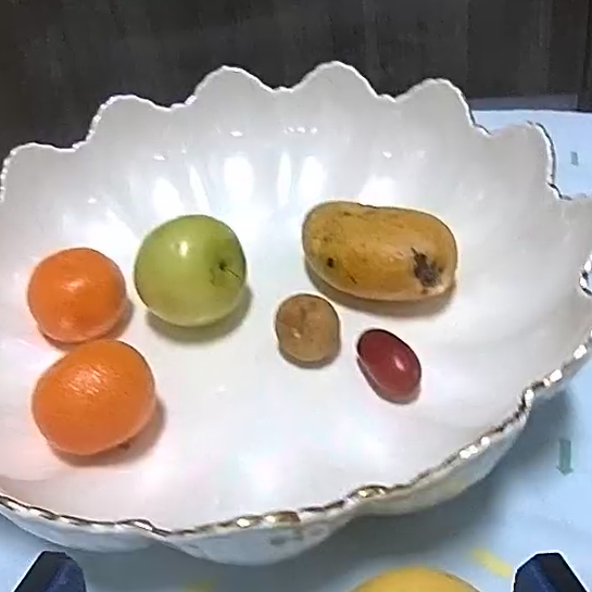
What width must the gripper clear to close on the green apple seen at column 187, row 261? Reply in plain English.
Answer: In reality, the green apple seen at column 187, row 261 is 4.7 cm wide.
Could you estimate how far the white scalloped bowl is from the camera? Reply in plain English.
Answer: Measured from the camera, the white scalloped bowl is 24.6 cm away.
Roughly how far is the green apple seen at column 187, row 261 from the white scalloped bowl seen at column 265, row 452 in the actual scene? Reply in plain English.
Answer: The direct distance between the green apple seen at column 187, row 261 and the white scalloped bowl seen at column 265, row 452 works out to 8.5 cm.
